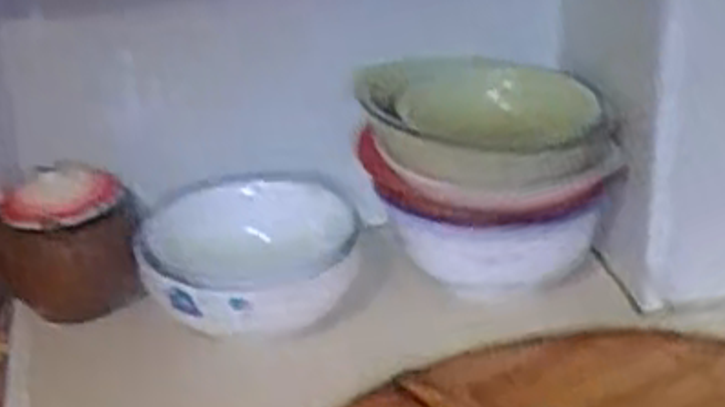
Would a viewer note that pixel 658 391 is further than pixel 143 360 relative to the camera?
No

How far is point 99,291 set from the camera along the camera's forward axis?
1119 millimetres

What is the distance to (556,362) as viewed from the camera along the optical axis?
41.17 inches

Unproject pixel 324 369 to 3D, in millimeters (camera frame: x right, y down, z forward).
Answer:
(-32, 140, 1086)

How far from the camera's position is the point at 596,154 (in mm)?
1033

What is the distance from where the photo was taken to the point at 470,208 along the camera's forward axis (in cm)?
107.6

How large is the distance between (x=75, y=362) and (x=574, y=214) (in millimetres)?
467

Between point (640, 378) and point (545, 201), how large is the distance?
0.158 metres

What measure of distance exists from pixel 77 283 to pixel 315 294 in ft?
0.759

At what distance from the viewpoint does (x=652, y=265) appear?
1.169m

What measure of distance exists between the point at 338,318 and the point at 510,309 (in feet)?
0.511

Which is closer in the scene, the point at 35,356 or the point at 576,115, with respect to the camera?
the point at 576,115

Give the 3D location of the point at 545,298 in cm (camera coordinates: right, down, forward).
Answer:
(16.0, 8.3, 114.0)

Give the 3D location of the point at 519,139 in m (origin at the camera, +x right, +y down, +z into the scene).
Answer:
(0.127, -0.052, 1.049)

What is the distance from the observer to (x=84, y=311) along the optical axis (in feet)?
3.731

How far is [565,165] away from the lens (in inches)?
40.75

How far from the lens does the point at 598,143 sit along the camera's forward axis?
1.035 meters

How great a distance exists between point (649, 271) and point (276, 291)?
355mm

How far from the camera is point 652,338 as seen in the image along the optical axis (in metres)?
1.047

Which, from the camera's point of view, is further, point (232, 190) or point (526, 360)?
point (232, 190)

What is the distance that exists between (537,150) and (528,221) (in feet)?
0.200
